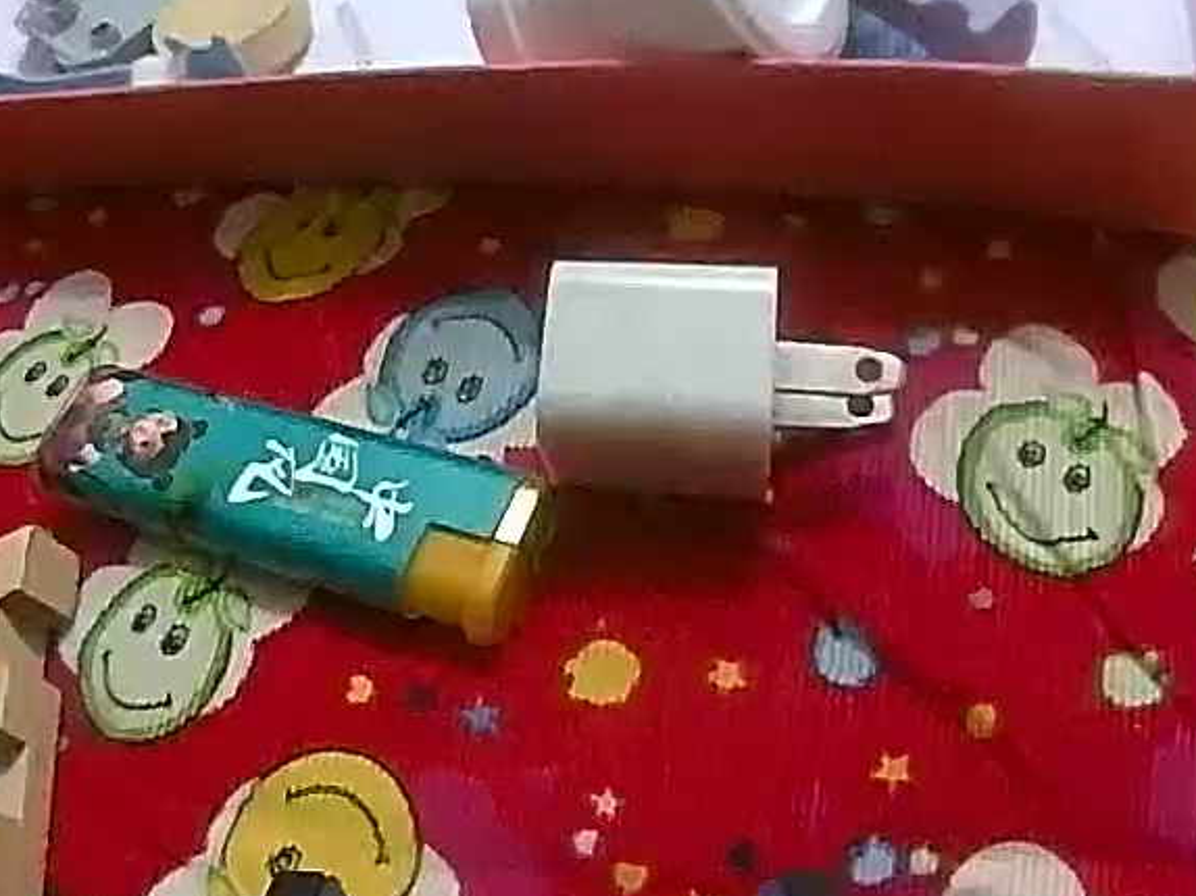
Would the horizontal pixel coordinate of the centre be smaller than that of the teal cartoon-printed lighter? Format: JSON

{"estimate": "no"}

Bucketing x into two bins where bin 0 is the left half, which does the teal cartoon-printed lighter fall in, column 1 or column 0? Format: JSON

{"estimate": "column 0"}

